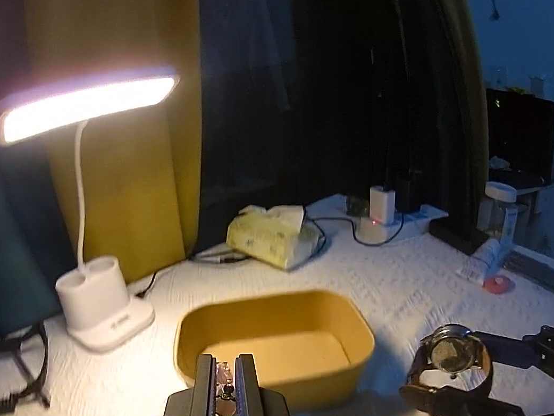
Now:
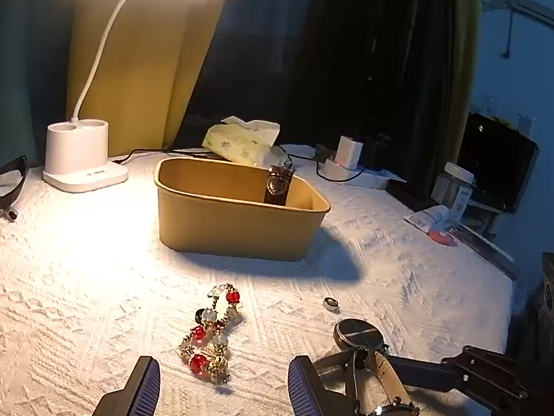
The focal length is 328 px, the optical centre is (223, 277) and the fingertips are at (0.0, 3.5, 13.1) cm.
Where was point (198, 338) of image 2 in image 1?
out of view
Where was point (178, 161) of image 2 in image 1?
[200, 312]
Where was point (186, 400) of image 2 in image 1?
out of view
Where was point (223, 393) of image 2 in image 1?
out of view
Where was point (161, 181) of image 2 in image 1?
[185, 351]
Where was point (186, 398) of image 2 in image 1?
out of view
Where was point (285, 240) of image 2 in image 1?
[330, 394]
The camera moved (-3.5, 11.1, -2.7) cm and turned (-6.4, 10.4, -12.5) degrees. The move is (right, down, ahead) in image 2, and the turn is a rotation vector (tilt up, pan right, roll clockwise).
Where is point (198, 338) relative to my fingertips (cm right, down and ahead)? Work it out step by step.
In image 1: out of view, so can't triangulate
Depth ≈ 20.0 cm
Right of the camera = (x - centre x) × depth / focal length = (198 - 223) × 20.0 / 328 = -1.5 cm
Down from the camera = (y - centre y) × depth / focal length = (338 - 277) × 20.0 / 328 = 3.7 cm
Offset = (right, down, depth) - fingertips = (-1.5, 3.7, 20.0) - (0.0, 3.5, 13.1) = (-1.5, 0.2, 6.9) cm
Between the fingers? no
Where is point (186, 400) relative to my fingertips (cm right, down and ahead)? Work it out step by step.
In image 1: out of view, so can't triangulate
Depth ≈ 16.5 cm
Right of the camera ≈ -2.0 cm
Down from the camera ≈ 6.6 cm
Offset = (right, down, depth) - fingertips = (-2.0, 6.6, 16.5) - (0.0, 3.5, 13.1) = (-2.0, 3.1, 3.4) cm
Between the fingers? no
